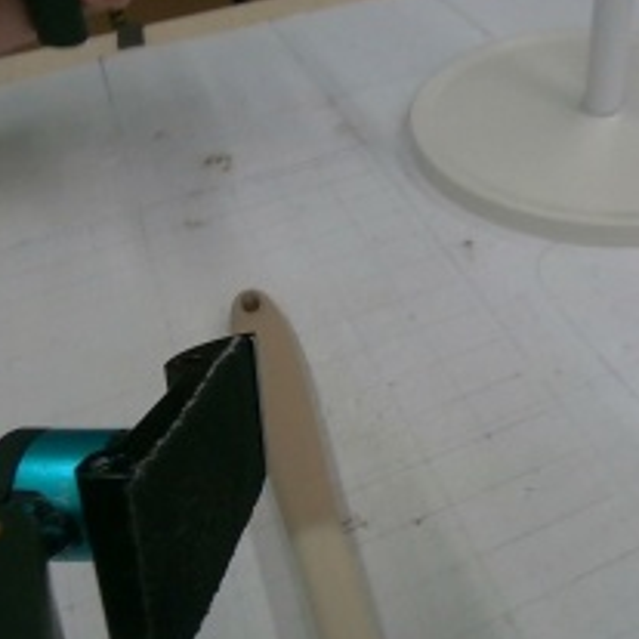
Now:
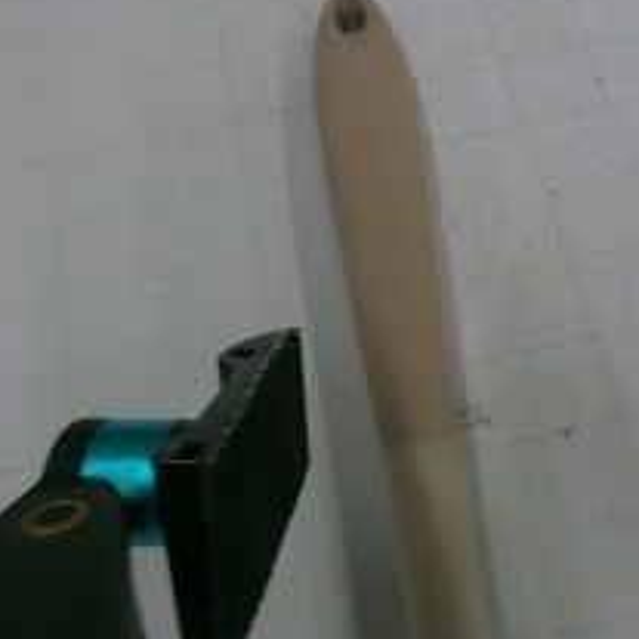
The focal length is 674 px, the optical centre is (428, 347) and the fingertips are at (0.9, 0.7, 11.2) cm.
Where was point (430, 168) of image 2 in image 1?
[310, 381]
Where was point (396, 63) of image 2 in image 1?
[283, 326]
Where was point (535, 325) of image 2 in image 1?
[389, 460]
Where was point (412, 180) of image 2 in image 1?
[297, 386]
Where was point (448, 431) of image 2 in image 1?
[332, 526]
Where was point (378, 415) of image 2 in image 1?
[288, 529]
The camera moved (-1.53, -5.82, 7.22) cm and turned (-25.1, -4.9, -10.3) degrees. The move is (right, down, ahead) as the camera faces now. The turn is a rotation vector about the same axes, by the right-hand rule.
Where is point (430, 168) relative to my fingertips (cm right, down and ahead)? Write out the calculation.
Match in image 1: (310, 381)
Lens distortion: small
With the camera's turn undone = (310, 381) rotated by (25.1, 4.9, 10.3) degrees = (386, 56)
Disparity in y = 56 − 168 = -112 px
Pixels from centre = 56 − 347 = -291 px
Depth = (focal length × move down − pixels from centre × move ahead) / disparity = (674 × (-5.82) − (-291) × 7.22) / (-112) = (-3922.68 − (-2101.02)) / (-112) = -1821.66 / (-112) = 16.3 cm
Right of the camera = (x − centre x) × depth / focal length = (430 − 428) × 16.3 / 674 = 0.0 cm
Down from the camera = (y − centre y) × depth / focal length = (168 − 347) × 16.3 / 674 = -4.3 cm
From the fingertips = (right, down, depth) − fingertips = (0.0, -4.3, 16.3) − (0.9, 0.7, 11.2) = (-0.9, -5.0, 5.1) cm
If I closed now, would that point be between the fingertips? no
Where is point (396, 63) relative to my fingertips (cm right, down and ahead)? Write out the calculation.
Match in image 1: (283, 326)
Lens distortion: small
With the camera's turn undone = (283, 326) rotated by (25.1, 4.9, 10.3) degrees = (364, -15)
Disparity in y = -15 − 63 = -78 px
Pixels from centre = -15 − 347 = -362 px
Depth = (focal length × move down − pixels from centre × move ahead) / disparity = (674 × (-5.82) − (-362) × 7.22) / (-78) = (-3922.68 − (-2613.64)) / (-78) = -1309.04 / (-78) = 16.8 cm
Right of the camera = (x − centre x) × depth / focal length = (396 − 428) × 16.8 / 674 = -0.8 cm
Down from the camera = (y − centre y) × depth / focal length = (63 − 347) × 16.8 / 674 = -7.1 cm
From the fingertips = (right, down, depth) − fingertips = (-0.8, -7.1, 16.8) − (0.9, 0.7, 11.2) = (-1.7, -7.8, 5.6) cm
If I closed now, would that point be between the fingertips? no
